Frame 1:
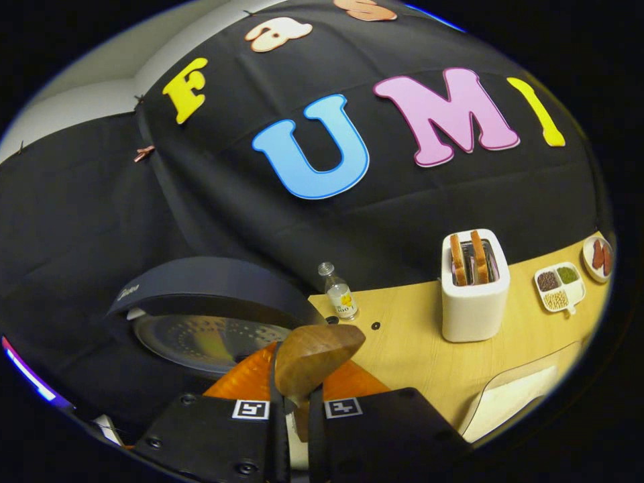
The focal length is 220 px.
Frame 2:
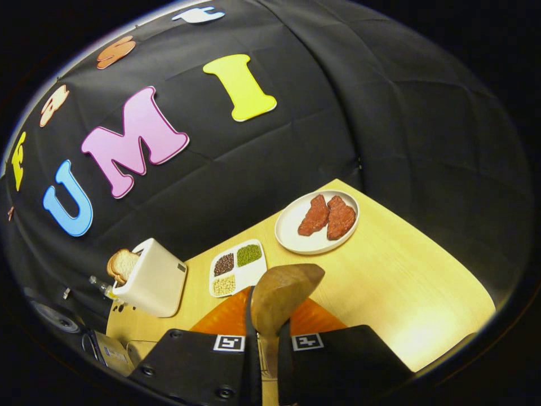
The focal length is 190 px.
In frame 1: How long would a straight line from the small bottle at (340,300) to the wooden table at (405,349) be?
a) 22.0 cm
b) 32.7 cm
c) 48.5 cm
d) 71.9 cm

a

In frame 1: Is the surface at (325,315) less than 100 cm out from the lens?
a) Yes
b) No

a

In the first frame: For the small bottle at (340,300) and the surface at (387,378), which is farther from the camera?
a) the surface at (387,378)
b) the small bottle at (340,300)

b

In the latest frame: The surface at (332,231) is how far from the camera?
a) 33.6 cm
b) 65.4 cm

a

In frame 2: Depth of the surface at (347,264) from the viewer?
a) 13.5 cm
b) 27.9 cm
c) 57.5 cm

b

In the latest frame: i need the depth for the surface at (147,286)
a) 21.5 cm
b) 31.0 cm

b

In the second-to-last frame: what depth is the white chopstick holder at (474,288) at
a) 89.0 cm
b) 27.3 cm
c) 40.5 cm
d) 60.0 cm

b

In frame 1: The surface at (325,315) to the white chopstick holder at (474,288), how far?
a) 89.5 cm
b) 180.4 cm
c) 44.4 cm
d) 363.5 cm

c

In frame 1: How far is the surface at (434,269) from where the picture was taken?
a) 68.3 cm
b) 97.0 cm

a

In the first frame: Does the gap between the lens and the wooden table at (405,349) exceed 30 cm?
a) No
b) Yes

b

